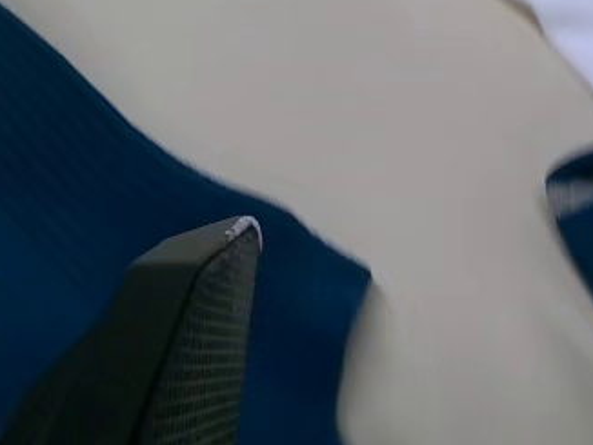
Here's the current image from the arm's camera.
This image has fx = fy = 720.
Prompt: Give me the depth of point (60, 177).
Response: Somewhere near 6.9 inches.

Prompt: From where the camera sits, does point (544, 300) lie nearer than point (224, 342)? Write 1 for yes and 0 for no.
Response: 0

Prompt: Depth reading at point (366, 411)?
Response: Estimated at 6.1 inches.

Prompt: how far between point (366, 411) and point (224, 342)
Response: Close to 3.1 inches.

Prompt: Determine whether point (277, 193) is positioned at a distance of less than 10 inches from the camera. Write 1 for yes and 0 for no.
Response: 1

Prompt: Report the depth value at point (4, 109).
Response: Close to 7.2 inches.

